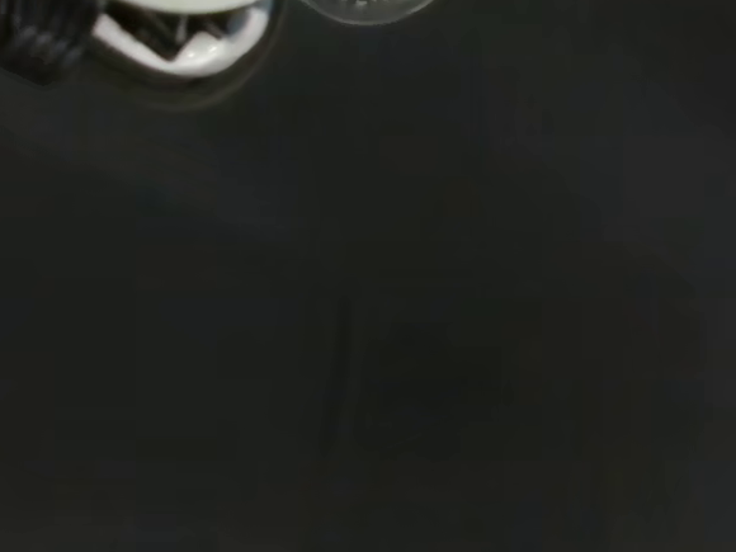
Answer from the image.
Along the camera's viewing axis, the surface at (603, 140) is 0.595m out.
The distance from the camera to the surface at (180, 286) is 0.345m.
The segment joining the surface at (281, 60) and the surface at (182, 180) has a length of 0.092m.
